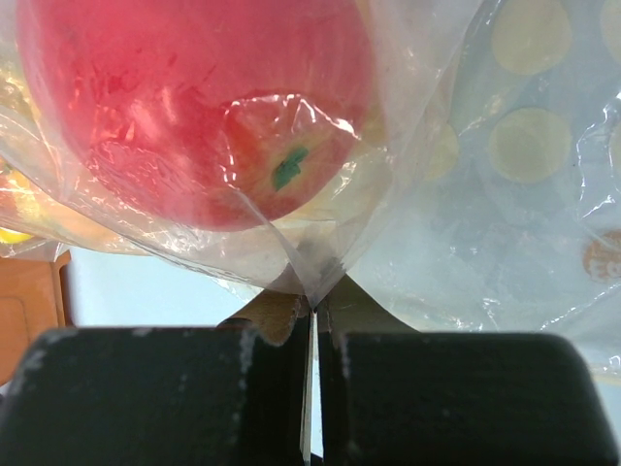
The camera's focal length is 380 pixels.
Q1. Say which is nearer to the lens: pixel (230, 142) or pixel (466, 308).
A1. pixel (230, 142)

Q2. I'd like the distance from the camera to pixel (536, 37). Use meters.
A2. 0.137

Q3. So how far is pixel (405, 437) from pixel (165, 130), in meters?
A3. 0.117

Q4. So how far away from us is pixel (165, 130) in this picture, in meters?
A4. 0.119

Q5. Estimate the distance between the camera and pixel (405, 437). Use meters.
A5. 0.031

Q6. Say which is more distant from the camera: pixel (453, 145) or pixel (69, 38).
A6. pixel (453, 145)

Q7. Find the real distance, not the image one, between pixel (230, 142) and pixel (466, 308). Use meters.
A7. 0.136

